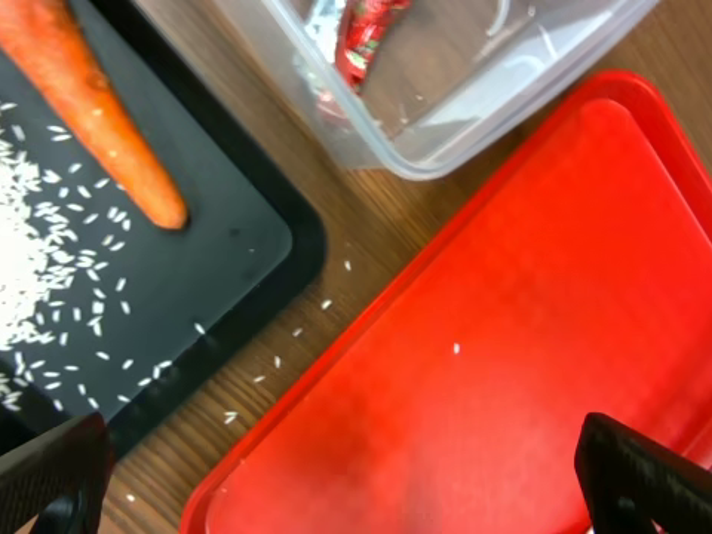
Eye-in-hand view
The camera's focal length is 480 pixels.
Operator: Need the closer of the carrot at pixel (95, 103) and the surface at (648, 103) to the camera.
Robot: the carrot at pixel (95, 103)
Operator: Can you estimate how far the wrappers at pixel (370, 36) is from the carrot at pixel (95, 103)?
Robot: approx. 13.9 cm
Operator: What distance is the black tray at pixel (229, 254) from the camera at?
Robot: approx. 25.5 cm
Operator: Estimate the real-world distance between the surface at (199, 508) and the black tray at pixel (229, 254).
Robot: approx. 13.9 cm
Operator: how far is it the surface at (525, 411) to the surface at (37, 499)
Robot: approx. 30.9 cm
